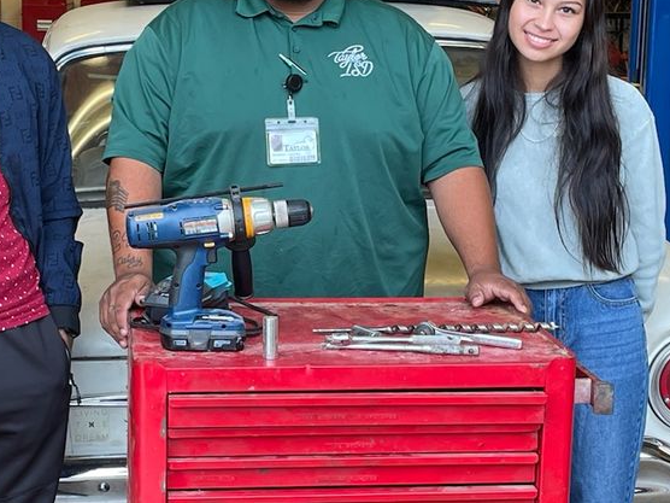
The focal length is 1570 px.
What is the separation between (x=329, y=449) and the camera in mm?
2353

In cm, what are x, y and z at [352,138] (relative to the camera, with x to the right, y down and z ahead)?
(3, -22, 311)

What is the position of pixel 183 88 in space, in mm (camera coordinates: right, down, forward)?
(-295, -316, 3075)

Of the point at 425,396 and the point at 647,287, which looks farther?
the point at 647,287

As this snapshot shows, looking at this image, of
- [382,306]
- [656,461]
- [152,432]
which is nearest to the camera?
[152,432]

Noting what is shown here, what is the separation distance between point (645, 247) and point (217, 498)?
3.71ft

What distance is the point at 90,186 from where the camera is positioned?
4.12m

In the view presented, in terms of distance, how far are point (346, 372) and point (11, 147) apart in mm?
924

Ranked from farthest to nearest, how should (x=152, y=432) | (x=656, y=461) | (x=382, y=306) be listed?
(x=656, y=461) → (x=382, y=306) → (x=152, y=432)

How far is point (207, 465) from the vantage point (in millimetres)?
2336

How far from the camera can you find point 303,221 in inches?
101

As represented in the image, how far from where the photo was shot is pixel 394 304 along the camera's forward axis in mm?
2837

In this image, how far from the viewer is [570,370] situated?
2.38 m

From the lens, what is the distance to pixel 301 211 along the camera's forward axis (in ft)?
8.36

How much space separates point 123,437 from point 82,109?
47.5 inches

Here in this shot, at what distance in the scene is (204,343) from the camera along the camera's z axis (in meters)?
2.40

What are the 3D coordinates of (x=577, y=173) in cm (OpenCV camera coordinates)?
(46, -15, 298)

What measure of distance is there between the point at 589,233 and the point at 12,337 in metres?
1.11

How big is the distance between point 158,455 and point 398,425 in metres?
0.36

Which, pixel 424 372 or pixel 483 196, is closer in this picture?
pixel 424 372

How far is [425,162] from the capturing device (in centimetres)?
313

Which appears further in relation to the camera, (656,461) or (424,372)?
(656,461)

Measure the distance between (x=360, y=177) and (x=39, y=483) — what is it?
87cm
